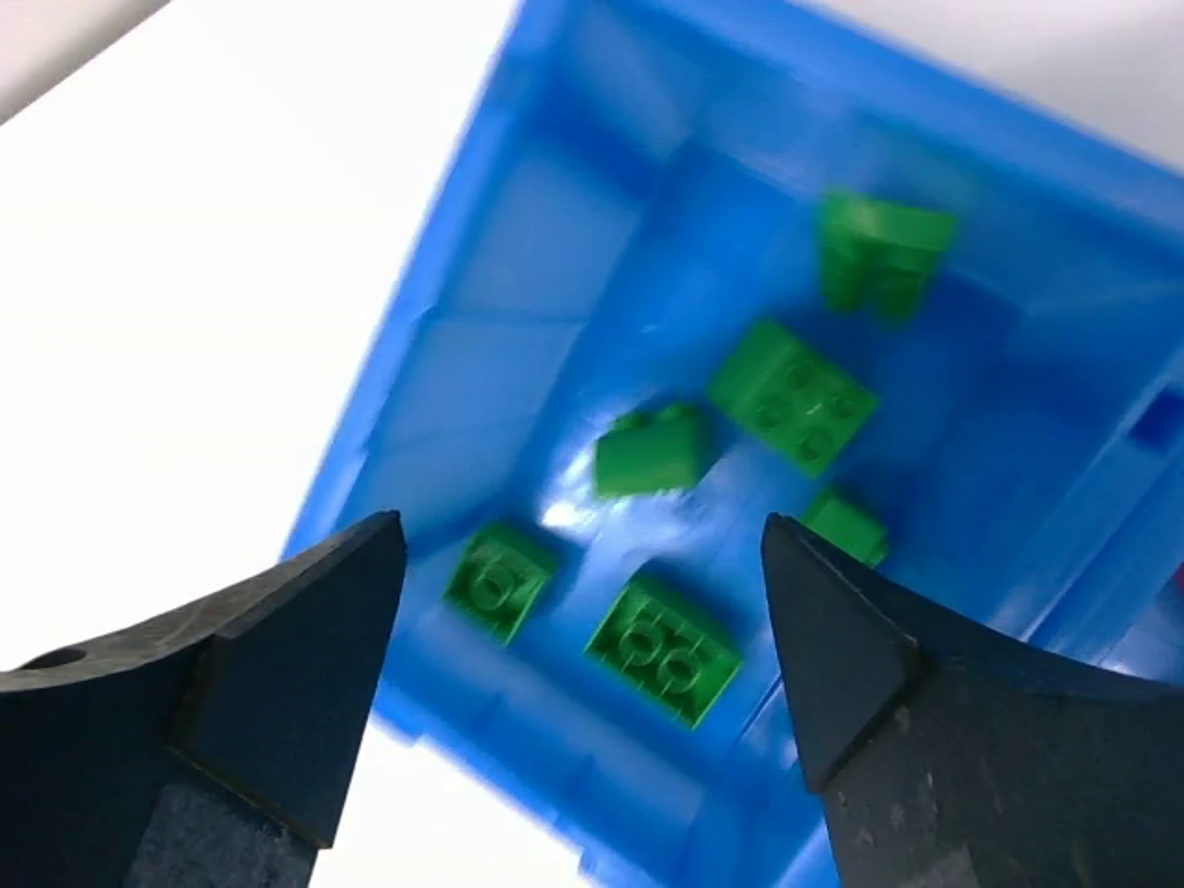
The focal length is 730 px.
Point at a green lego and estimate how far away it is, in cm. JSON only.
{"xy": [774, 387], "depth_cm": 22.8}
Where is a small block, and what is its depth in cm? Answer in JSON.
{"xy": [504, 572], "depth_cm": 26.2}
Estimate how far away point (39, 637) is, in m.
0.366
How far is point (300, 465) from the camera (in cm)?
30.8
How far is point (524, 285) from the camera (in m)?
0.203
